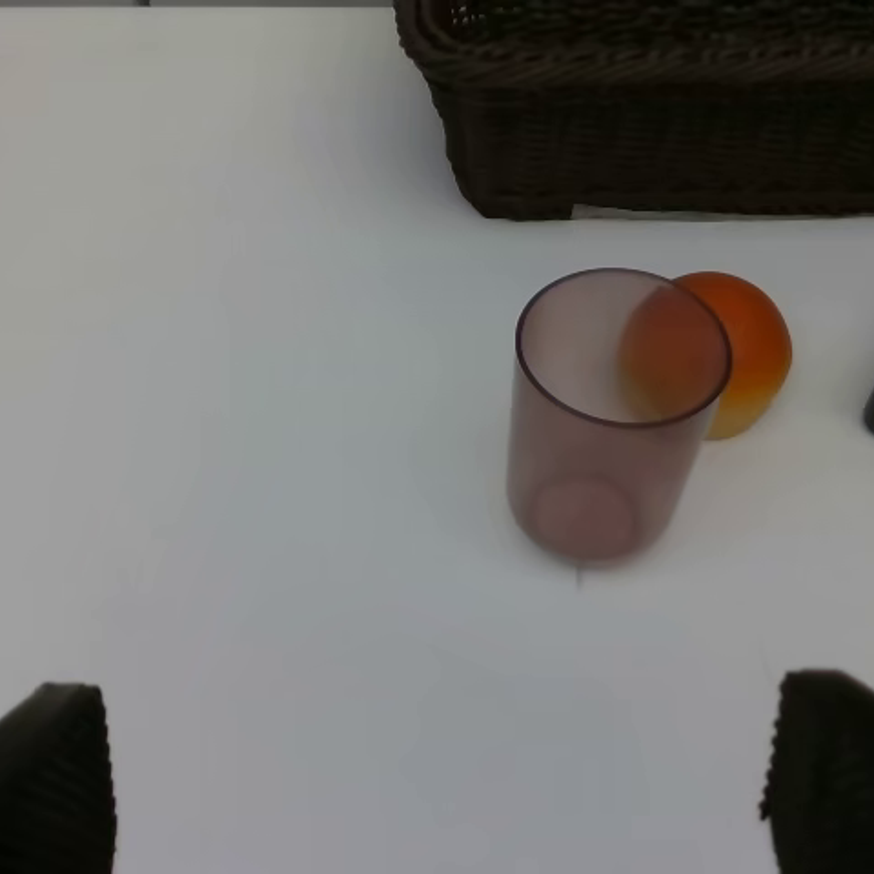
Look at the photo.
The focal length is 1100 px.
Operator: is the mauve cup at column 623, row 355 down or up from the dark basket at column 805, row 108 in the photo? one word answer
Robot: down
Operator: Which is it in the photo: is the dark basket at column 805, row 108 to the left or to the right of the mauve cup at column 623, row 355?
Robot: right
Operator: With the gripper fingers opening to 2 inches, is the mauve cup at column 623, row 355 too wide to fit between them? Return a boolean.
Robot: true
